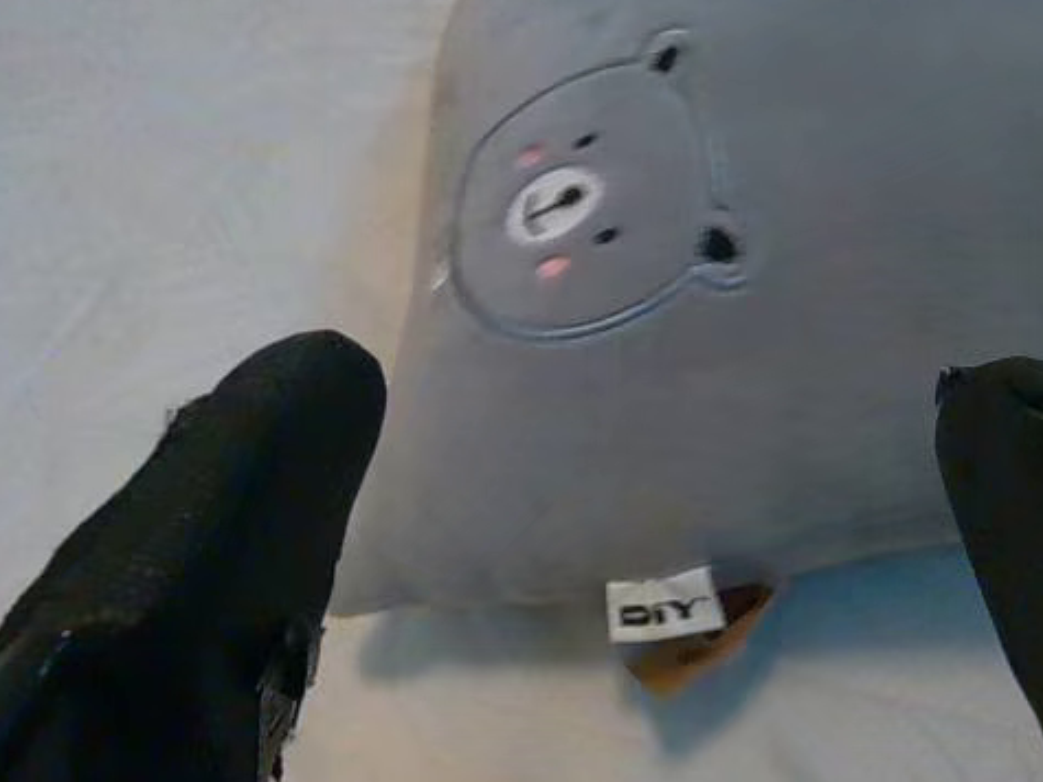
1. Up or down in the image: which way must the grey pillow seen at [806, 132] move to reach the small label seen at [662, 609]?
Down.
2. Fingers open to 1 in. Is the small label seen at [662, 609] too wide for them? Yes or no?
No.
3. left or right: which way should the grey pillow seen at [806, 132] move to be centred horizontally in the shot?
Left.
